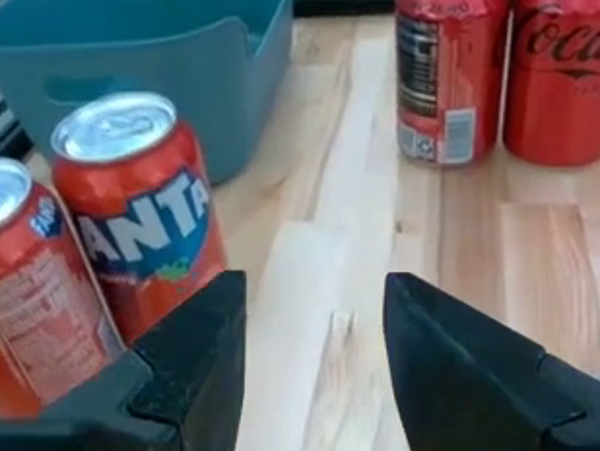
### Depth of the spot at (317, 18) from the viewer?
Roughly 64.3 centimetres.

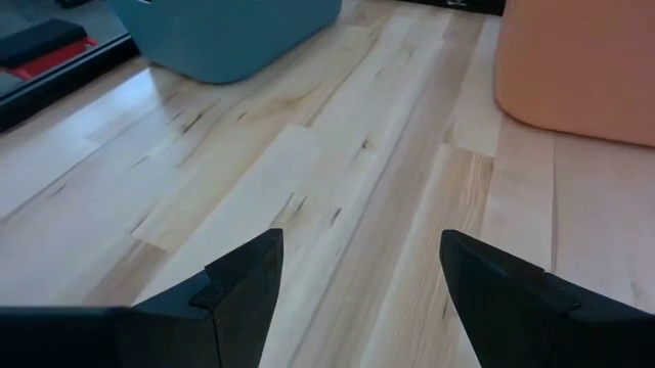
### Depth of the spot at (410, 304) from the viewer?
Roughly 18.9 centimetres.

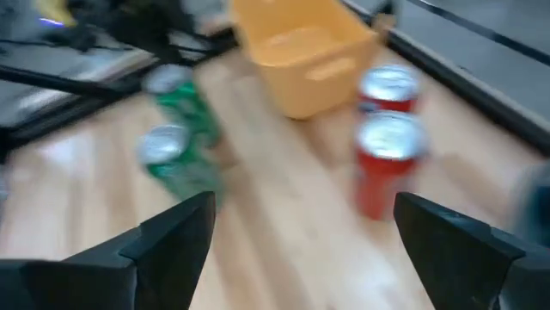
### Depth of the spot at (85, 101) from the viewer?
Roughly 57.4 centimetres.

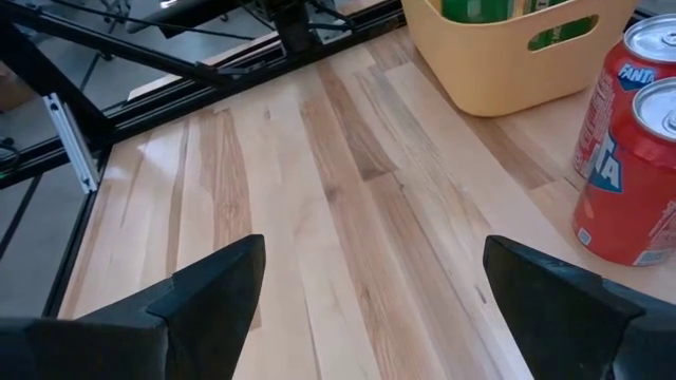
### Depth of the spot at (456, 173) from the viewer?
Roughly 34.8 centimetres.

